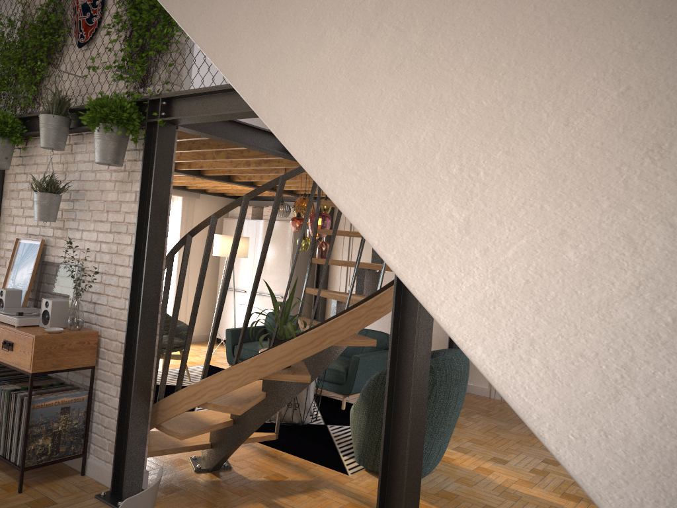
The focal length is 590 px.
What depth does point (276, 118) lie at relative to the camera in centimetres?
60

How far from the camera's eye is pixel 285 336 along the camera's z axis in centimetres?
374

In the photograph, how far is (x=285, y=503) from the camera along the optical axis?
374cm

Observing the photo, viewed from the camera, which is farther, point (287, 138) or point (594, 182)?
point (287, 138)

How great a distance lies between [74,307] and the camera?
390cm

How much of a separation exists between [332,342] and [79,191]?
2.24 meters

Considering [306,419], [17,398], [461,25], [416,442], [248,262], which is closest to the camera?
[461,25]

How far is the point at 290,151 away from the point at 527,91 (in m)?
0.24

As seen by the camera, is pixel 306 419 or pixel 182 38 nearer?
pixel 182 38

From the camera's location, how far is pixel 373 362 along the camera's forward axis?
6153 mm

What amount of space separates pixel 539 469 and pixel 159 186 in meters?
3.71

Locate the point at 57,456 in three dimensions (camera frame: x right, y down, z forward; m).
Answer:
(-1.81, 1.47, 3.78)

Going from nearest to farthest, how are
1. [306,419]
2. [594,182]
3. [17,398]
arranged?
1. [594,182]
2. [17,398]
3. [306,419]

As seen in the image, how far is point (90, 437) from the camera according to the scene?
3963 millimetres

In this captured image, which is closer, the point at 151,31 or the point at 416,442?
the point at 416,442

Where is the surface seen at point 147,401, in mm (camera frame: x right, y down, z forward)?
(-1194, 1073, 3655)

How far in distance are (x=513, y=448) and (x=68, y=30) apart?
5096 mm

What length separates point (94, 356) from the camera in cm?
394

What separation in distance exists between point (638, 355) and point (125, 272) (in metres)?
3.85

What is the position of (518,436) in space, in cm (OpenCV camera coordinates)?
(174, 200, 565)

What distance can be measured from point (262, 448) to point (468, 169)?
15.3 ft

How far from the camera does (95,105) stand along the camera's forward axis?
3.68 metres

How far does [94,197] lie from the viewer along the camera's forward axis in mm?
4161
